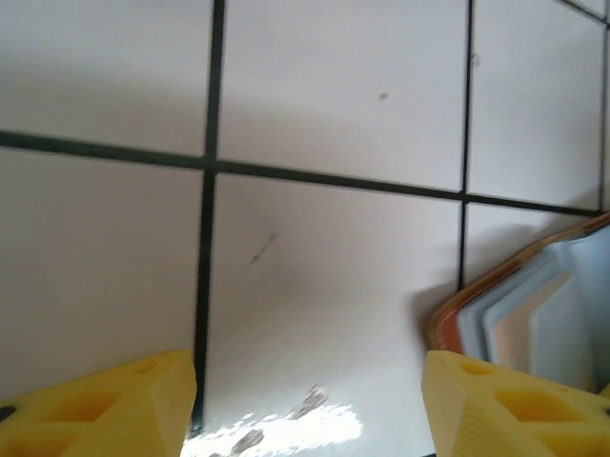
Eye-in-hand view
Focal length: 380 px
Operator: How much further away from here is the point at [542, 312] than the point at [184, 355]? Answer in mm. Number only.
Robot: 60
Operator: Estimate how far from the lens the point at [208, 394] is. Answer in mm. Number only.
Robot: 104
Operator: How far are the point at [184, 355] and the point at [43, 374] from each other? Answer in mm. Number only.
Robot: 33
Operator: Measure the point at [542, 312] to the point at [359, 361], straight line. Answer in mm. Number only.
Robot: 80
